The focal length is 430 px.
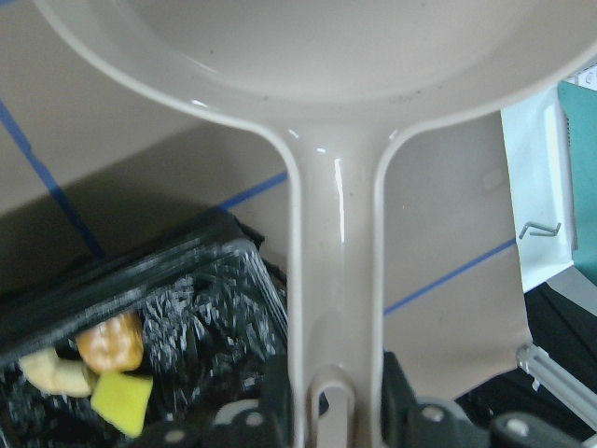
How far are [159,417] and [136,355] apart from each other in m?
0.108

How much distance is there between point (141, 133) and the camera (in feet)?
1.320

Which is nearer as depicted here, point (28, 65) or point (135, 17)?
point (135, 17)

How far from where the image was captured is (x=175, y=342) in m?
0.481

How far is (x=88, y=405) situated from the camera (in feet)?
1.530

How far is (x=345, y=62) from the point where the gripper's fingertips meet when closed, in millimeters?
128

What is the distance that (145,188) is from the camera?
0.422 m

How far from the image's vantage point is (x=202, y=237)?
1.279ft

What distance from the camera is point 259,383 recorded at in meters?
0.519

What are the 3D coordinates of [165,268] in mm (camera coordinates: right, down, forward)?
(-112, 36, 361)

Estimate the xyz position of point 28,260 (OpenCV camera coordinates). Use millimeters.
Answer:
(-260, 34, 413)

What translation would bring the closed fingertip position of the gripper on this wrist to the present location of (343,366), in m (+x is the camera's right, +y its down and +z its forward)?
(0.002, -0.013, -0.022)

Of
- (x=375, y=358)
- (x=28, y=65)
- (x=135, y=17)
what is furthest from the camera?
(x=28, y=65)

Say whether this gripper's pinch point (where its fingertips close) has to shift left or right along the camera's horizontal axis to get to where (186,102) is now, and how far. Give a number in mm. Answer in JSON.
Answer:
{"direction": "left", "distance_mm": 48}

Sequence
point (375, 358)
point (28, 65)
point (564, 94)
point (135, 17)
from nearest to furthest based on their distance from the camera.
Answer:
1. point (375, 358)
2. point (135, 17)
3. point (28, 65)
4. point (564, 94)

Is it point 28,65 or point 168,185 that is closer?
point 28,65

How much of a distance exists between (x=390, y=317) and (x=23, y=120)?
0.471m

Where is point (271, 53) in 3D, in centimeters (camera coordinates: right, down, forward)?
(-1.1, -7.1, 17.9)

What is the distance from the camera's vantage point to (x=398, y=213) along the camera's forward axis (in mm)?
526

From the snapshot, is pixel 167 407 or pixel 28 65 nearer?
pixel 28 65

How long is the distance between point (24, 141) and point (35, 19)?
0.101 m

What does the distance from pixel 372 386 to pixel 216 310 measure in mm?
364

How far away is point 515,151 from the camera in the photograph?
653 millimetres

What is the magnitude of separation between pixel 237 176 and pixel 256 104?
0.897 ft

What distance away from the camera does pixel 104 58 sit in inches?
5.18

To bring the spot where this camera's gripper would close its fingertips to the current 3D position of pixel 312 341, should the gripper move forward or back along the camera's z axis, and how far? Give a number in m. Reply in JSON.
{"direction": "back", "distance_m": 0.021}

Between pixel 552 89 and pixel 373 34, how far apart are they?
58.4 cm
